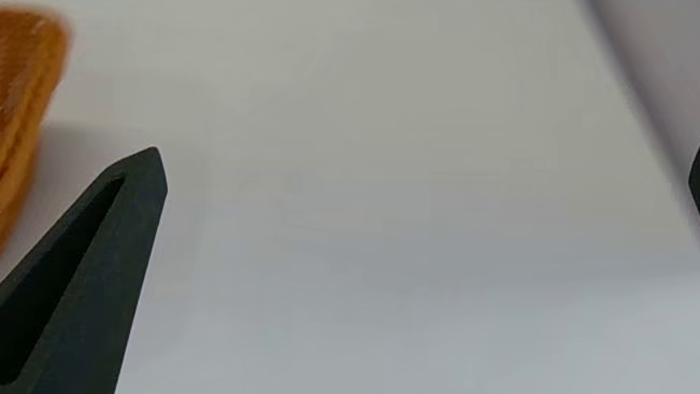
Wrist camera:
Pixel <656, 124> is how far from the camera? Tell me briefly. The estimated depth of pixel <656, 124> from the camera is 22 in.
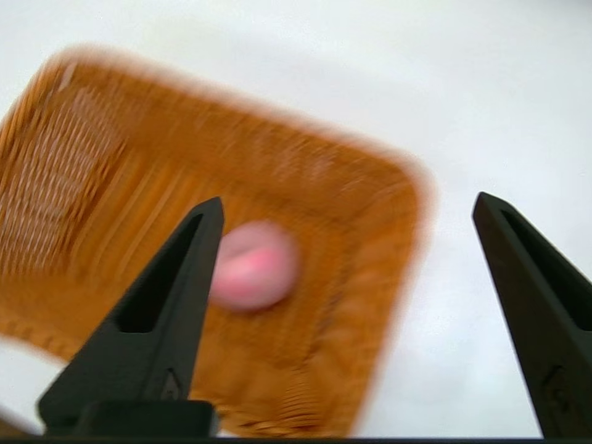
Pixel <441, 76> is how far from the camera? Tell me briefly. The estimated depth of pixel <441, 76> from the camera is 15 in.
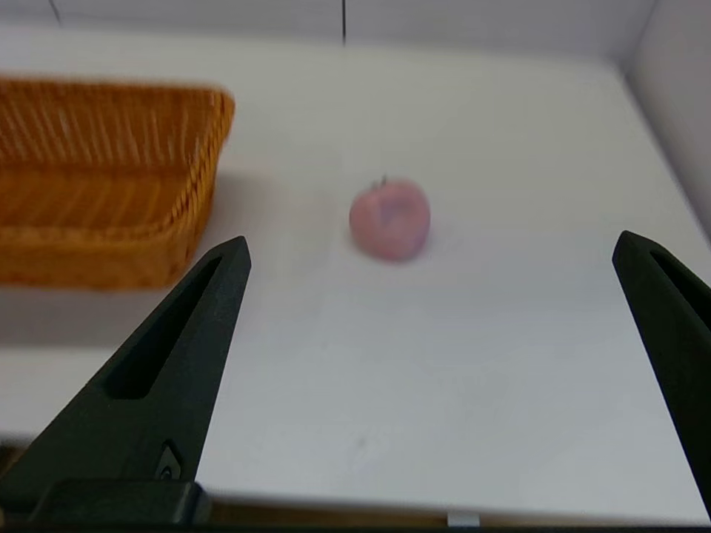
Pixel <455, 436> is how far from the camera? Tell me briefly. The estimated depth of pixel <455, 436> from the camera is 11 in.
